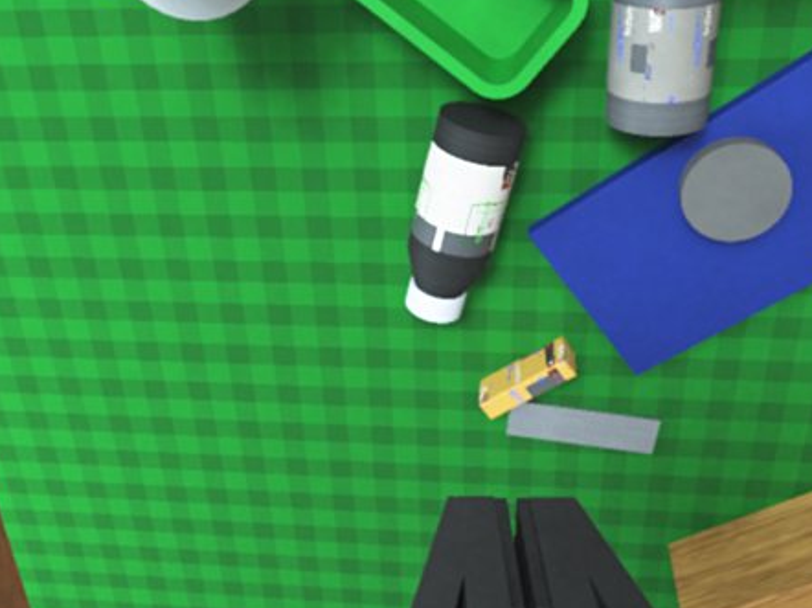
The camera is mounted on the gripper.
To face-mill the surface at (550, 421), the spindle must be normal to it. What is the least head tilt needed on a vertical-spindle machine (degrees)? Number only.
0
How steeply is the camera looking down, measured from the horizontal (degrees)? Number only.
59
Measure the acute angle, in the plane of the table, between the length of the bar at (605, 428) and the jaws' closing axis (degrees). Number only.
5
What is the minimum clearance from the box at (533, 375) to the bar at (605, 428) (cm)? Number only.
0.8
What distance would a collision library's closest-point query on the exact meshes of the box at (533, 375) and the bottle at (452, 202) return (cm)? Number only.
5.3
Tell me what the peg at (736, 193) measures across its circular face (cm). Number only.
5.1
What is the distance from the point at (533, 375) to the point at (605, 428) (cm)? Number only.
6.9
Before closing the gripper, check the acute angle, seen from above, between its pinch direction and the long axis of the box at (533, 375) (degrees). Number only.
37
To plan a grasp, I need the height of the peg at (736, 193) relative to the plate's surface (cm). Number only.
0.9
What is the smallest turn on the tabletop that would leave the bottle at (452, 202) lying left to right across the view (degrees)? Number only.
78
